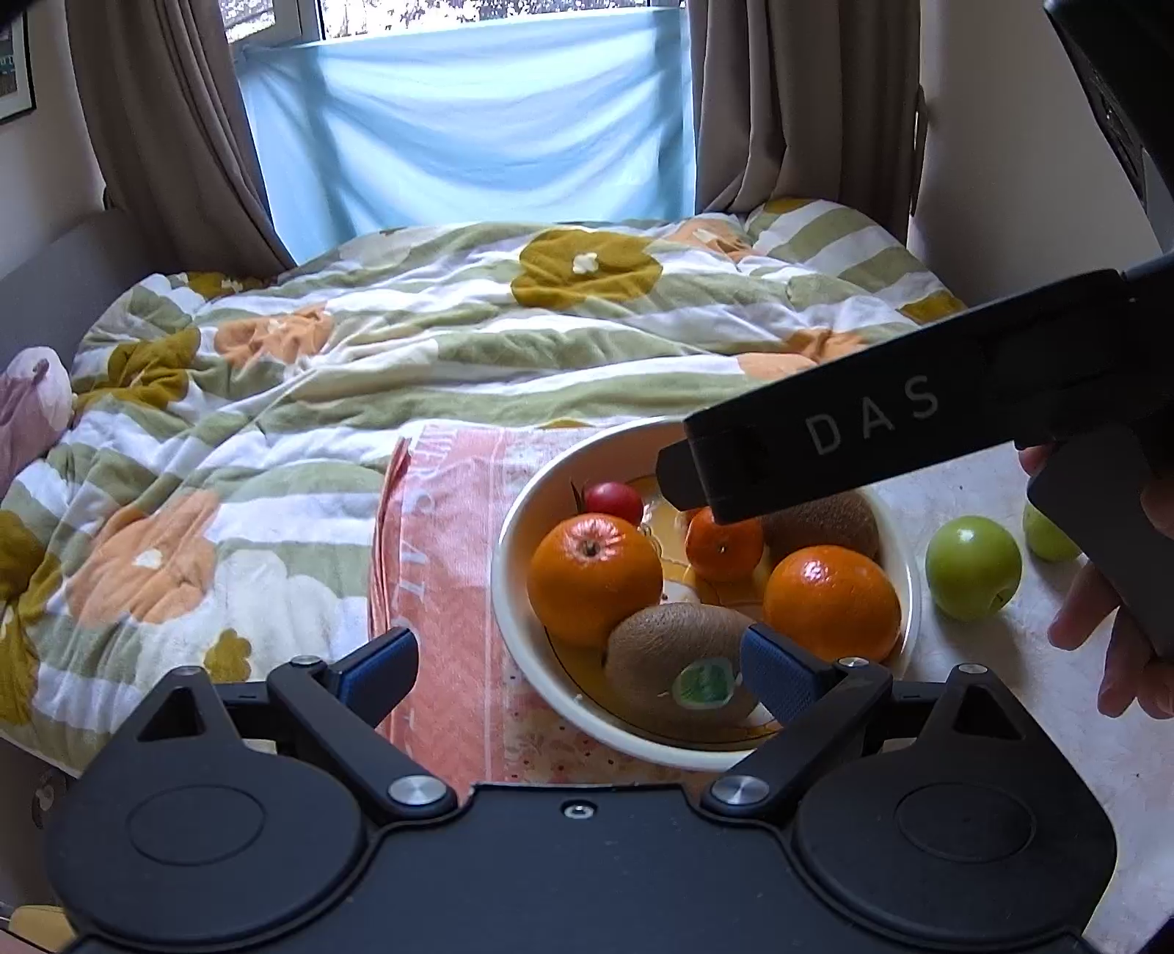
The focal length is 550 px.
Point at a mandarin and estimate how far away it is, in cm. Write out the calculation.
Position in the image: (723, 547)
Edge pixels: (684, 540), (761, 558)
Span in the image = √((761 - 684)² + (558 - 540)²) = 79 px
True span ≈ 3.8 cm
Depth = focal length · true span / span in the image = 550 · 3.8 / 79 = 26.5 cm
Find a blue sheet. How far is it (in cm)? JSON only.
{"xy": [470, 125], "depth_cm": 113.2}
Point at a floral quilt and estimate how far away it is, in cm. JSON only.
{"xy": [367, 353], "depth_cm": 80.8}
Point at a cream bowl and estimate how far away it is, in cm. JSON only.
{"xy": [507, 588], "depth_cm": 23.2}
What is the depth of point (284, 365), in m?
0.784
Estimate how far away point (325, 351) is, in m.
0.814
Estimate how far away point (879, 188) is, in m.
1.109
